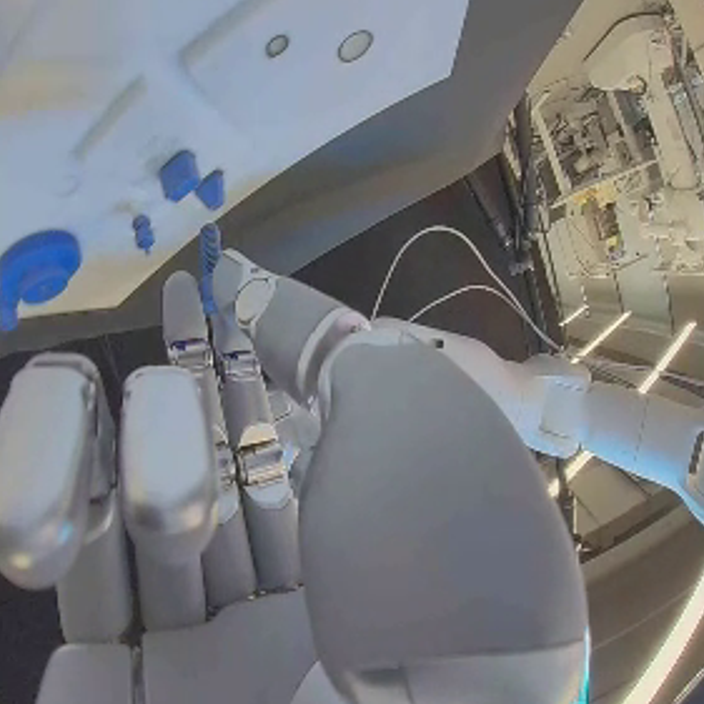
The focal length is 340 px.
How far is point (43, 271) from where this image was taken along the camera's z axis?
15.5 cm

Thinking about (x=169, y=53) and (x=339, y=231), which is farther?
(x=339, y=231)

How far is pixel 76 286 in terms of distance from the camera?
23.0 cm

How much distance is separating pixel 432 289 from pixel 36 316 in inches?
27.12

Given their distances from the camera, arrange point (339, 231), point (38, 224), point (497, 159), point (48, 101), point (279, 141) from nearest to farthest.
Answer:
point (48, 101) → point (38, 224) → point (279, 141) → point (339, 231) → point (497, 159)

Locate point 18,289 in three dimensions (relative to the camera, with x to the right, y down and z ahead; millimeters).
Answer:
(-208, -38, 148)

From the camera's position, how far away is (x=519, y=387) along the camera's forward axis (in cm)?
41.3

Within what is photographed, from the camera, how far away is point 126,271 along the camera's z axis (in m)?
0.273

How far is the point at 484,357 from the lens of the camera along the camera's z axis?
1.312ft

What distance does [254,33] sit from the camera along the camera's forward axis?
0.130m

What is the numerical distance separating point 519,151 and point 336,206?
434 mm

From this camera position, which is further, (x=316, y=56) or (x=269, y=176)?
(x=269, y=176)

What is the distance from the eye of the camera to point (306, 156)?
289 mm

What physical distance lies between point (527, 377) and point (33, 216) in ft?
1.675

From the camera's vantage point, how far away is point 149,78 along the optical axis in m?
0.119

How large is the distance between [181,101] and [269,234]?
283mm

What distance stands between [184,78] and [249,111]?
0.053 metres

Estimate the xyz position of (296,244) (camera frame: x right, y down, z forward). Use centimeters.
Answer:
(-8.8, -14.1, 53.9)

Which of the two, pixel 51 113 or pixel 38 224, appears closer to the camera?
pixel 51 113

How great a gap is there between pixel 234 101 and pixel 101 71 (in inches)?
3.06

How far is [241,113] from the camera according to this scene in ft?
0.587

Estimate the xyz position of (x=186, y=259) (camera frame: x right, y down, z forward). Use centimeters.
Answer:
(-17.8, -8.4, 33.7)

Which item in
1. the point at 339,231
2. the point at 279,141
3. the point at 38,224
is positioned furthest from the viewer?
the point at 339,231
